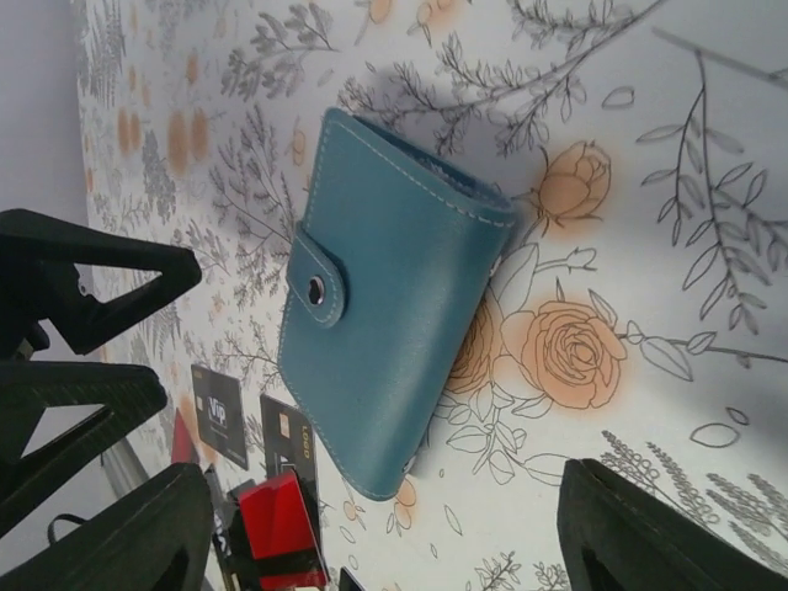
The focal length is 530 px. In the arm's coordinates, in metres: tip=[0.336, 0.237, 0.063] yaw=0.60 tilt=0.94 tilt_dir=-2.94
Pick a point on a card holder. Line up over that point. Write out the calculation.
Card holder: pixel (402, 233)
Spot straight below the gripper: (573, 420)
Error right in the picture ~ -0.037 m
Error up in the picture ~ 0.045 m
Picture right, in the arm's axes = (cos(yaw), sin(yaw)) = (cos(0.60), sin(0.60)) = (0.825, 0.565)
Picture up, in the arm's axes = (-sin(yaw), cos(yaw)) = (-0.565, 0.825)
Move = error right * picture right + error up * picture up = -0.037 * (0.825, 0.565) + 0.045 * (-0.565, 0.825) = (-0.056, 0.016) m
New position = tip + move = (0.336, 0.237) + (-0.056, 0.016) = (0.280, 0.253) m
Distance to move = sqrt((-0.056)**2 + 0.016**2) = 0.058 m
Lined up before the move (within 0.02 m)? 0.058 >= 0.02, so no
